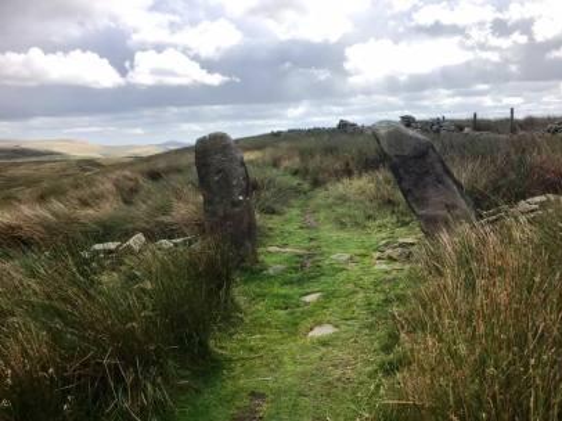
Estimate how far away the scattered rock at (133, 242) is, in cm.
750.2
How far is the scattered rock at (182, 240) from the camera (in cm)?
810.9
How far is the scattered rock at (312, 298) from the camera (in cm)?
641.4
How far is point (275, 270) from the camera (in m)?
7.578
